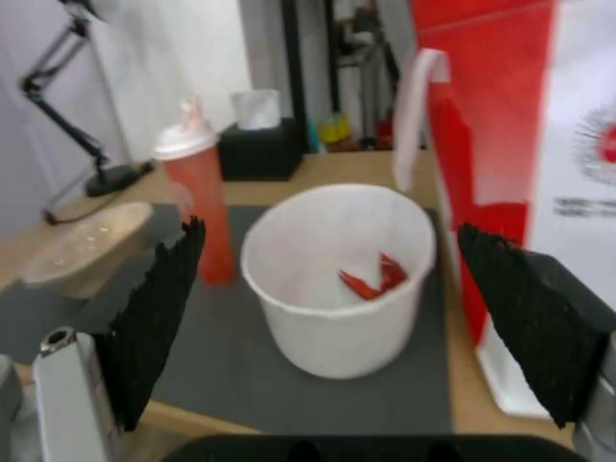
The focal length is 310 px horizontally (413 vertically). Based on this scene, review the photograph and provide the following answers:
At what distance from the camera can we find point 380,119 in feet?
8.967

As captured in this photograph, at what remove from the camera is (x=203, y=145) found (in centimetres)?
41.9

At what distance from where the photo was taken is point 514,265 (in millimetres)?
96

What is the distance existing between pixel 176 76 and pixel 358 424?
35.28 inches

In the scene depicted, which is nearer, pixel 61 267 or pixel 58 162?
pixel 61 267

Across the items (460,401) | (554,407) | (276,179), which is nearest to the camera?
(554,407)

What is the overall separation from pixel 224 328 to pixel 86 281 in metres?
0.246

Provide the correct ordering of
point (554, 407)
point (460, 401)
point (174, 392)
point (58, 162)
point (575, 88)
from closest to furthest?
1. point (554, 407)
2. point (575, 88)
3. point (460, 401)
4. point (174, 392)
5. point (58, 162)

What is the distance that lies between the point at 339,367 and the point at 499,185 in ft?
0.658

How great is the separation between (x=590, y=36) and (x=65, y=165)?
1.481 metres

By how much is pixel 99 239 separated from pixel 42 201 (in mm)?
893

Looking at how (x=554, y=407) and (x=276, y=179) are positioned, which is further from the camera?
(x=276, y=179)

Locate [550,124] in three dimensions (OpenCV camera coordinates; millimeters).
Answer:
(160, -52, 205)

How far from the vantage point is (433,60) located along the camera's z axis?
255 mm

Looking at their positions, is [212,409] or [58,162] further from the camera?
[58,162]

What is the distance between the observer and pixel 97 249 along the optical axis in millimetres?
581

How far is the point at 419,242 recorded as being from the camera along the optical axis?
381mm

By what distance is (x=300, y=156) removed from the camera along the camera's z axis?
841 millimetres

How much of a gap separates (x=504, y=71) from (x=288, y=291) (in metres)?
0.340

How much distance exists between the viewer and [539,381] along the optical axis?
0.289 feet

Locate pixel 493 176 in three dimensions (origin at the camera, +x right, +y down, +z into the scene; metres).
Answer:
(0.150, -0.032, 0.252)

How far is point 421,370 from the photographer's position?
35.3cm

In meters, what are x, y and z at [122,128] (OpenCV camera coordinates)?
(-0.640, -0.260, 1.066)
